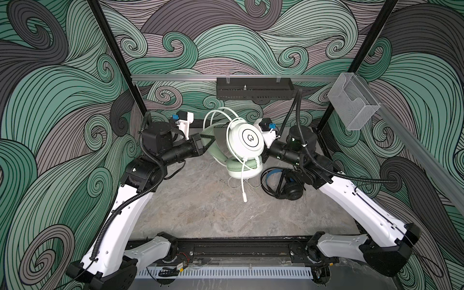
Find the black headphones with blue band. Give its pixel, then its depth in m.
(287, 190), 0.867 m
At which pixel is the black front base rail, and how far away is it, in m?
(281, 250), 0.767 m
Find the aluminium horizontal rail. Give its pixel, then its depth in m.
(135, 78), 0.972 m
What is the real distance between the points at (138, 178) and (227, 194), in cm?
59.3
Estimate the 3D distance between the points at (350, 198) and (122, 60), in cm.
111.3
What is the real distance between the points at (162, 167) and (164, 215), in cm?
53.0
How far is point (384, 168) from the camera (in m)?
0.775
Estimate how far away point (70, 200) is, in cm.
62.9
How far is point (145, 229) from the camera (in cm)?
81.4
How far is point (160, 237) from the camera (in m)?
0.645
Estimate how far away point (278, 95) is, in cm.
95.1
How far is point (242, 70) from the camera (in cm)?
96.9
